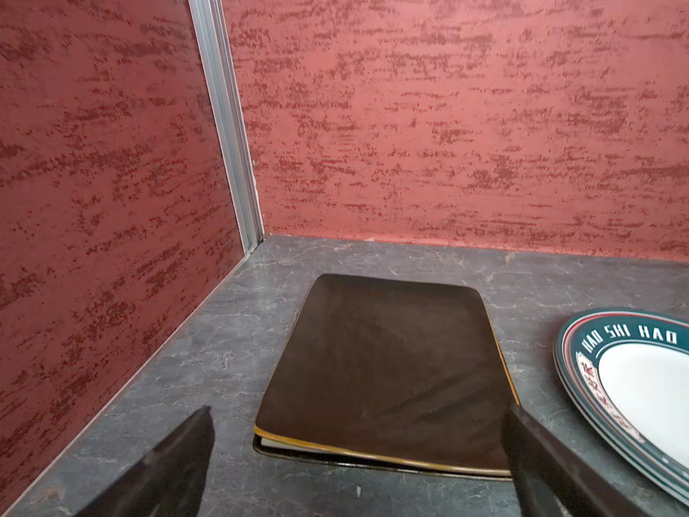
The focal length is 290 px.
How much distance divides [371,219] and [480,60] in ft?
0.902

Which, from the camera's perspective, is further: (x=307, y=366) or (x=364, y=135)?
(x=364, y=135)

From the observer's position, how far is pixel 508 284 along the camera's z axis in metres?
0.400

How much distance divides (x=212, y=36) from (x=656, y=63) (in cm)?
59.1

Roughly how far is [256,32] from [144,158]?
0.242 metres

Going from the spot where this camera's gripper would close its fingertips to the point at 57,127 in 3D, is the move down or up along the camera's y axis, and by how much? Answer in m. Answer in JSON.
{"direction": "up", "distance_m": 0.159}

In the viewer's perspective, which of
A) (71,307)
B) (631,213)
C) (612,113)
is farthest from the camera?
(631,213)

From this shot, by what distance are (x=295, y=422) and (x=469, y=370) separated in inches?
6.14

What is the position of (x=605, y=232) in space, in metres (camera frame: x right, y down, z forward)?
(0.430, -0.040, 0.458)

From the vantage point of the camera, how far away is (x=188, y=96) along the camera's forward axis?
1.376 ft

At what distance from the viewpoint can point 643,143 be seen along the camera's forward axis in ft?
1.275

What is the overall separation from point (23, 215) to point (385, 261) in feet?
1.296

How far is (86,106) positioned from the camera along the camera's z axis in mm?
292

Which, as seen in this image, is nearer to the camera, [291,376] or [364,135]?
[291,376]

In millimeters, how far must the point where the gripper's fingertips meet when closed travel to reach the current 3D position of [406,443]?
143

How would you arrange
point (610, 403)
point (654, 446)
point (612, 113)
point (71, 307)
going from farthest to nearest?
point (612, 113) > point (71, 307) > point (610, 403) > point (654, 446)

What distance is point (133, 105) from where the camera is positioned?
34.0cm

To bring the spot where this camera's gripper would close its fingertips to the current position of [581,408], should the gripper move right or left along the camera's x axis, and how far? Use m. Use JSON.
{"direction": "right", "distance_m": 0.187}

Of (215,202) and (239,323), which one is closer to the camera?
(239,323)

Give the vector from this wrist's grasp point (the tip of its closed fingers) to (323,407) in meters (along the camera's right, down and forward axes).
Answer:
(-0.020, 0.061, 0.140)

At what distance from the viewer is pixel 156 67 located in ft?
1.199

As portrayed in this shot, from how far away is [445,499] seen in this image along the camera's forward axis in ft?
0.666

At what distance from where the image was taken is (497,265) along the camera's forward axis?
44.0cm

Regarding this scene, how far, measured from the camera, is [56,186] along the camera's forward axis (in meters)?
0.273

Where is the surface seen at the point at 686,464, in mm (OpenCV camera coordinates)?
(246, 138, 198)

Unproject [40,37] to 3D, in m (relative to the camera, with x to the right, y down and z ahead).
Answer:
(-0.254, -0.173, 0.254)

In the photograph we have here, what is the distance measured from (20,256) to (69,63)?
0.167 metres
